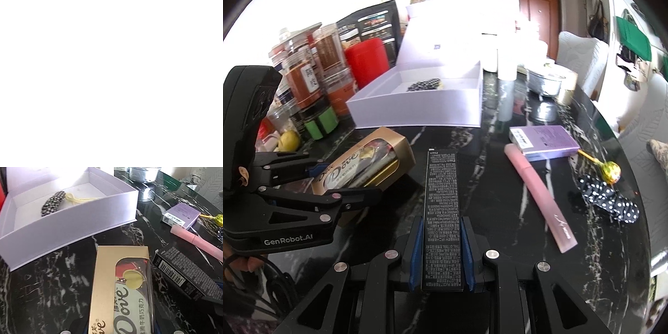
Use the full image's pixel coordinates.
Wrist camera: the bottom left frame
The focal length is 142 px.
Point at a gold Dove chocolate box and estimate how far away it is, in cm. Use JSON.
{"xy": [121, 306], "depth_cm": 9.1}
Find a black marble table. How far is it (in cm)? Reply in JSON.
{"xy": [40, 289], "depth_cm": 15.5}
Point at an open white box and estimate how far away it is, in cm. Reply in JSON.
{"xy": [65, 234], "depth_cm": 18.3}
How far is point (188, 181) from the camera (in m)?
1.53
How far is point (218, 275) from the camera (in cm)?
17.6
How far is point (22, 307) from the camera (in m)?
0.14
